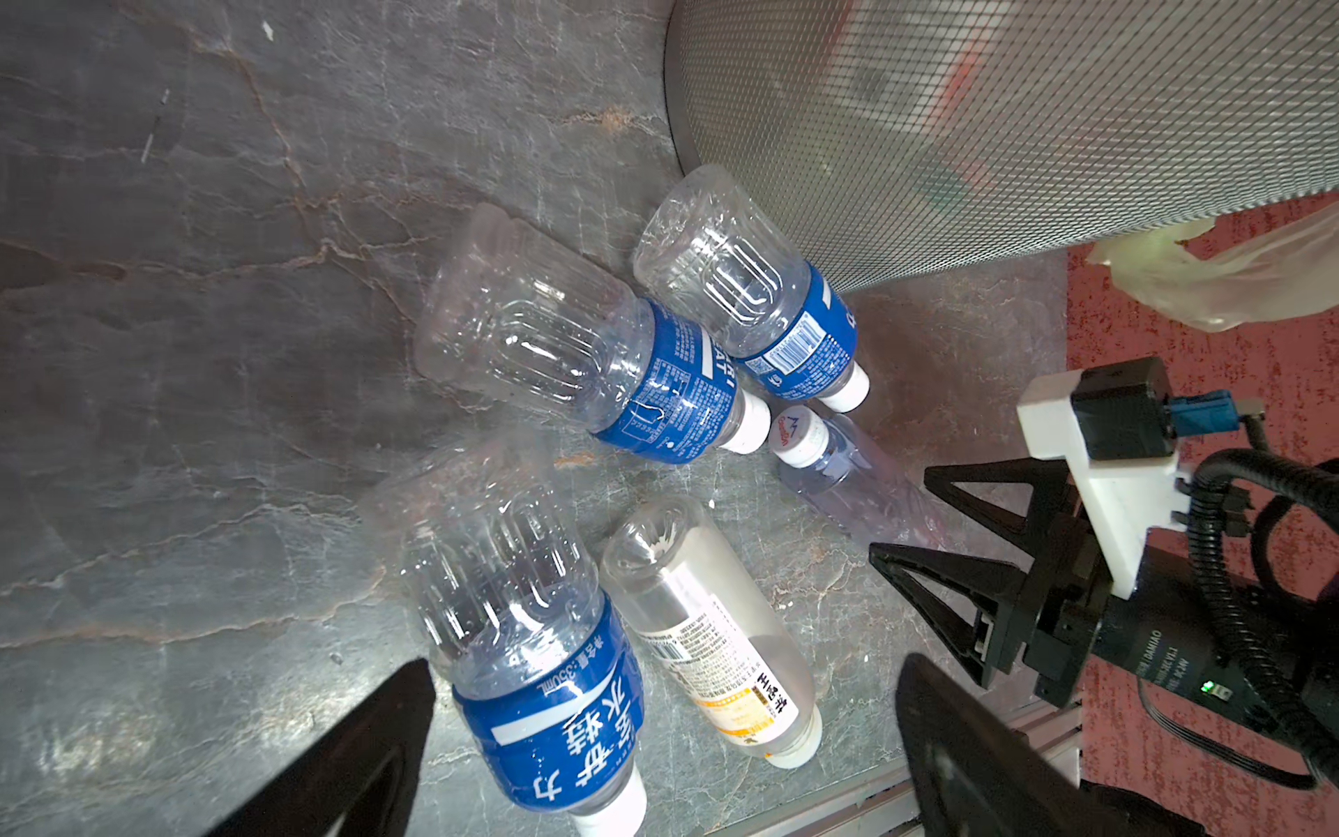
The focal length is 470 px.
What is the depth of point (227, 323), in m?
0.160
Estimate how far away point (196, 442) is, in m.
0.154
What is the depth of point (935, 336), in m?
0.443
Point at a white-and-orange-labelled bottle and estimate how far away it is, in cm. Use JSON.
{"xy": [709, 629], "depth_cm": 20.4}
